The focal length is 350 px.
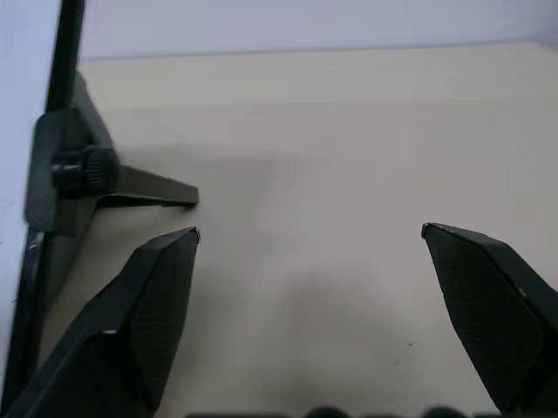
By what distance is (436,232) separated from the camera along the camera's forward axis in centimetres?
9.7

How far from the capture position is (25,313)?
94mm

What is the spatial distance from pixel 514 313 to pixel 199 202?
0.163 metres

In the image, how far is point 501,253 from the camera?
0.239 ft

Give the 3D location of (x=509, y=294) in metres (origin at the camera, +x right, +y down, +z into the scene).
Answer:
(0.046, 0.017, 0.066)

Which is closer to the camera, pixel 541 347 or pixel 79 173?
pixel 541 347

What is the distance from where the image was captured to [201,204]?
0.659 ft

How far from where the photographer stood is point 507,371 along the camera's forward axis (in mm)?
65

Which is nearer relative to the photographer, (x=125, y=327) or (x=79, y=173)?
(x=125, y=327)

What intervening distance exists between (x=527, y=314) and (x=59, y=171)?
114 millimetres

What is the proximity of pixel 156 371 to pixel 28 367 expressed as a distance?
5.2 centimetres

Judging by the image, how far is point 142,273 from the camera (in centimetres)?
6.9

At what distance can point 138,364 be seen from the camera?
62 millimetres

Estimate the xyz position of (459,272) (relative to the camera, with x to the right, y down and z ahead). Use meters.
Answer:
(0.045, 0.016, 0.083)

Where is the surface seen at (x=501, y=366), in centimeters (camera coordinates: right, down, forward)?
(4.5, 3.1, 6.7)

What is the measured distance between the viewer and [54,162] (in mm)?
95

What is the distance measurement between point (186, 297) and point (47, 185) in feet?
0.162

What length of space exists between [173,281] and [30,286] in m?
0.046

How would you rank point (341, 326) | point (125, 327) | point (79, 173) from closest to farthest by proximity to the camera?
1. point (125, 327)
2. point (79, 173)
3. point (341, 326)

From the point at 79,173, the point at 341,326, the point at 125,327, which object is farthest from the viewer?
the point at 341,326

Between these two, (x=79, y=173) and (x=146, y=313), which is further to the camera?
(x=79, y=173)

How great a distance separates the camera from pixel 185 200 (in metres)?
0.178
